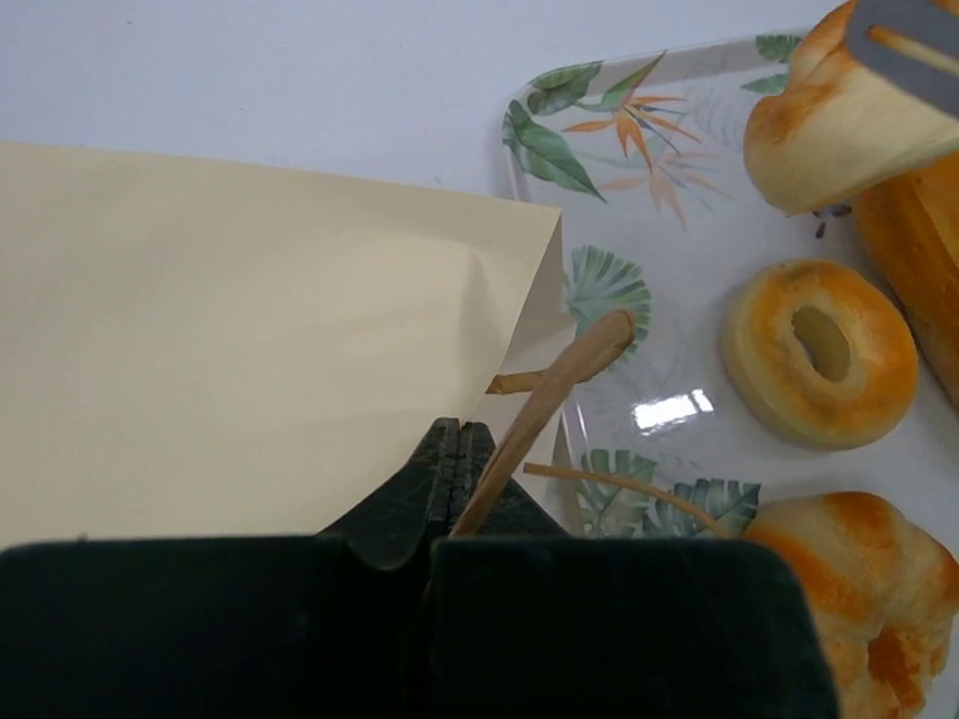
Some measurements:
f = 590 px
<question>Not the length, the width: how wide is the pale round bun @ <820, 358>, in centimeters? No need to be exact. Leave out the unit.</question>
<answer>9</answer>
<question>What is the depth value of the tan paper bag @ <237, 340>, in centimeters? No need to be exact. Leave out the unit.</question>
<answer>24</answer>
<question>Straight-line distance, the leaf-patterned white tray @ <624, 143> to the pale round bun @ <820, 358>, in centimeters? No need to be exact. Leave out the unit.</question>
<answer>16</answer>
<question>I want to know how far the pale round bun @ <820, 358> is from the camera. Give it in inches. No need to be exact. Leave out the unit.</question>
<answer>11</answer>
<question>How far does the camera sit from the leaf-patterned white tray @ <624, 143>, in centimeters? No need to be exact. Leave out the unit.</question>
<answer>34</answer>
